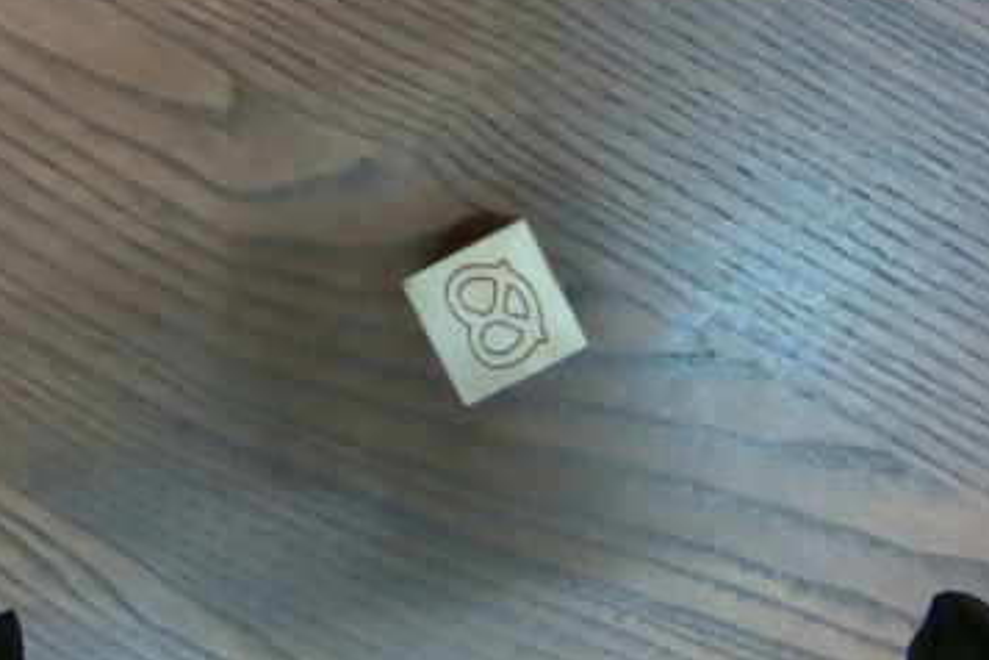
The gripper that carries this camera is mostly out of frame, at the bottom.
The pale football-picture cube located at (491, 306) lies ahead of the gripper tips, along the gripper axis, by 0.10 metres.
